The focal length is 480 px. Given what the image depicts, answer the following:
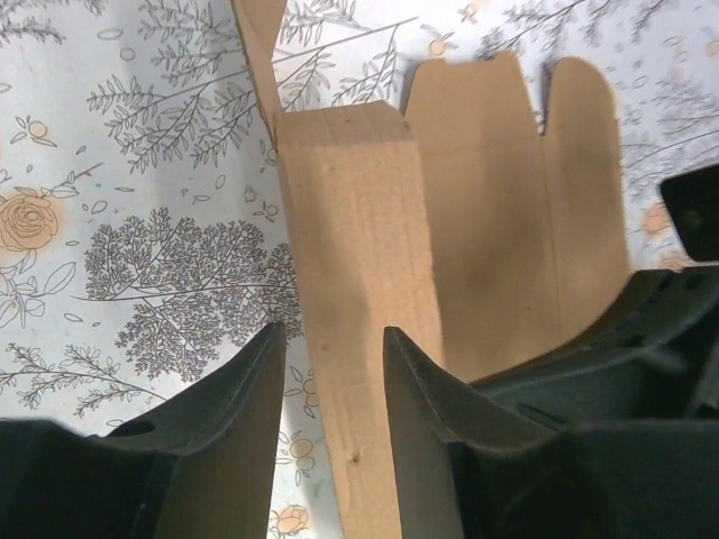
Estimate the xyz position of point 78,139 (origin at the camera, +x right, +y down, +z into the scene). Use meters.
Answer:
(-0.135, -0.062, 0.226)

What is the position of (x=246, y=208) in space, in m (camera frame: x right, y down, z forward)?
(-0.058, -0.031, 0.247)

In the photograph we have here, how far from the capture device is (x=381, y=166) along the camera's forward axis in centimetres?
17.0

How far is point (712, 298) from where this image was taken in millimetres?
169

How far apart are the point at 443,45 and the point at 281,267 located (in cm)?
14.7

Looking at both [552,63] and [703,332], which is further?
[552,63]

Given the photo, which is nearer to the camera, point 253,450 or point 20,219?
point 253,450

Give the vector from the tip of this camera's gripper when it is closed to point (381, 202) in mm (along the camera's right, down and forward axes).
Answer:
(15, -44, 23)

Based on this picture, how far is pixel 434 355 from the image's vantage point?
0.595 ft

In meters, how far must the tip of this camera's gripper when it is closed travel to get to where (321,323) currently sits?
0.025

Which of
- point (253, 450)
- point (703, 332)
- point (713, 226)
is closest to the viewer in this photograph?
point (253, 450)

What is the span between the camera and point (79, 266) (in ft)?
0.763

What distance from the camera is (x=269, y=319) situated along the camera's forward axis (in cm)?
25.7

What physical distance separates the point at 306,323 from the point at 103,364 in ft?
0.440

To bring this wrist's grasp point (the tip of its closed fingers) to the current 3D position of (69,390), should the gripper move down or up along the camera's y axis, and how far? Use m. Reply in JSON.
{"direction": "down", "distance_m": 0.041}

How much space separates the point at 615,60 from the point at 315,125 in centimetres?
20.7

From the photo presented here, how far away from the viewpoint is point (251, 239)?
250mm

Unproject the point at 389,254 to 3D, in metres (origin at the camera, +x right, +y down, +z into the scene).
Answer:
(0.011, -0.005, 0.174)

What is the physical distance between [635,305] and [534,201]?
0.103 m

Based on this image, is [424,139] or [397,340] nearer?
[397,340]

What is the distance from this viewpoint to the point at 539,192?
0.283 m

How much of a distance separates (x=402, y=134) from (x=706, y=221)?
14.0 cm

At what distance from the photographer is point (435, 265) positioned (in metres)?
0.272

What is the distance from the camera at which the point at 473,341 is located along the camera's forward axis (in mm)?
285

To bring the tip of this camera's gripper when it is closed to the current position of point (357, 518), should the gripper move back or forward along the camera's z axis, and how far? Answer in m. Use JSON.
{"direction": "forward", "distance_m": 0.024}

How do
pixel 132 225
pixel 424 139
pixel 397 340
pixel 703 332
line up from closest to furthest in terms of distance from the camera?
1. pixel 397 340
2. pixel 703 332
3. pixel 132 225
4. pixel 424 139

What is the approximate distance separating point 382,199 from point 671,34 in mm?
241
